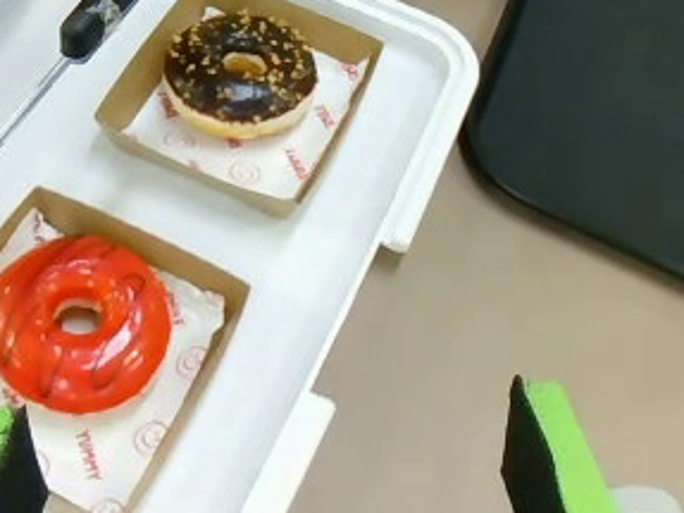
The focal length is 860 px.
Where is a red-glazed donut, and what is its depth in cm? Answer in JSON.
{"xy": [79, 373], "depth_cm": 39.7}
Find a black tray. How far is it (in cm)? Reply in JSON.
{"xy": [642, 103], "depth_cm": 57.4}
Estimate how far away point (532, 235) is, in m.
0.504
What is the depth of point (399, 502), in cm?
40.8
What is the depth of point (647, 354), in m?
0.463
